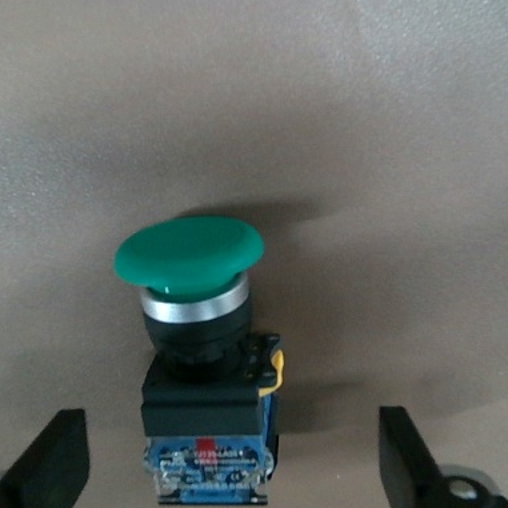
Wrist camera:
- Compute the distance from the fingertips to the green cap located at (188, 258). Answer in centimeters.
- 6.0 cm.
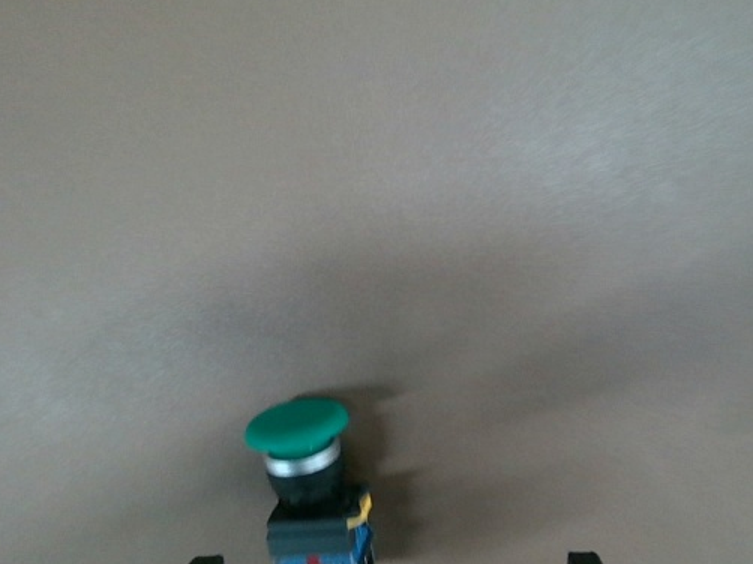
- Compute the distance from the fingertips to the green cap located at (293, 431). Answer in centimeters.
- 7.5 cm.
